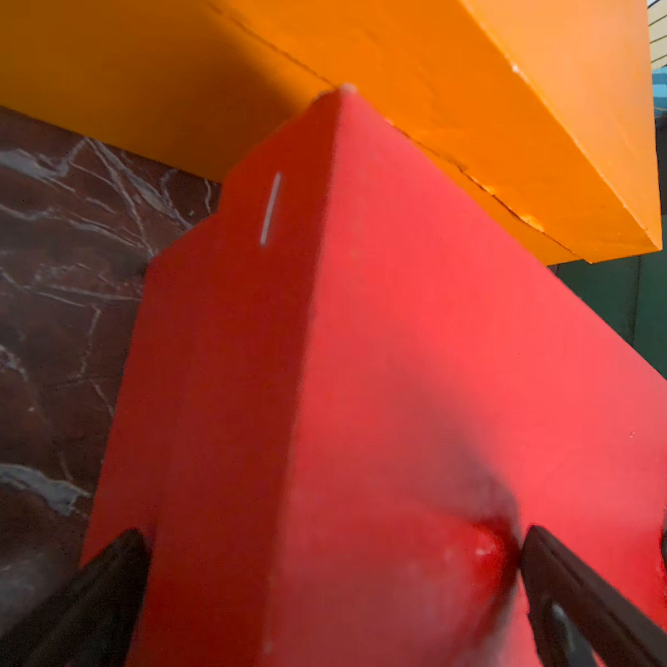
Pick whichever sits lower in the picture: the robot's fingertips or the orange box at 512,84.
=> the robot's fingertips
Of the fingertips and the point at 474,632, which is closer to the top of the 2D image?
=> the fingertips
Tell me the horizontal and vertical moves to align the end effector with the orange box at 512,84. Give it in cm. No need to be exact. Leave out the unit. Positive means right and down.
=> (+5, -10)
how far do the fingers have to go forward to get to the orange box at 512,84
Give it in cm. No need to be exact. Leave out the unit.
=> 6
